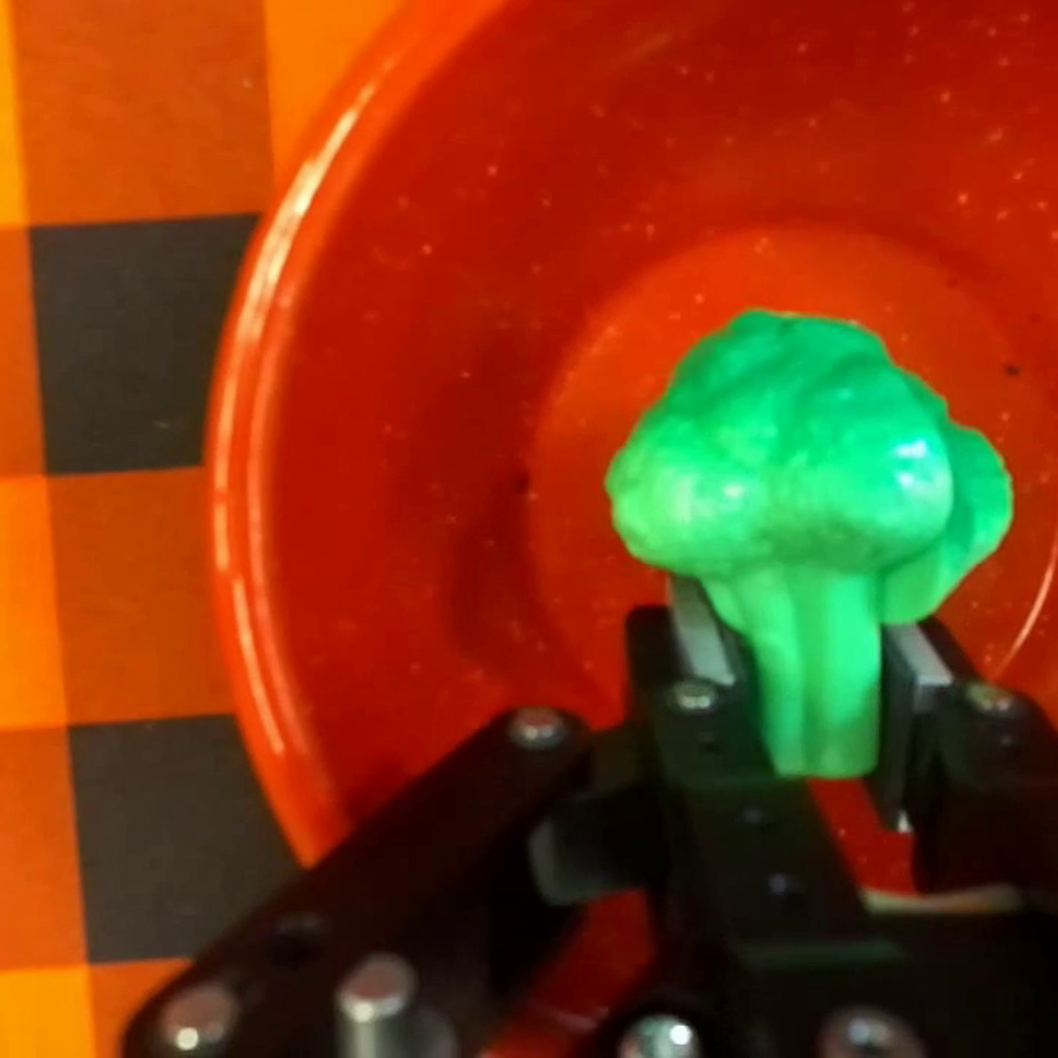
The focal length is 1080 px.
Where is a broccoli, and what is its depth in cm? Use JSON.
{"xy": [804, 490], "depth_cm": 12.6}
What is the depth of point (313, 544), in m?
0.137
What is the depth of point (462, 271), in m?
0.148
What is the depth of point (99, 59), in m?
0.182
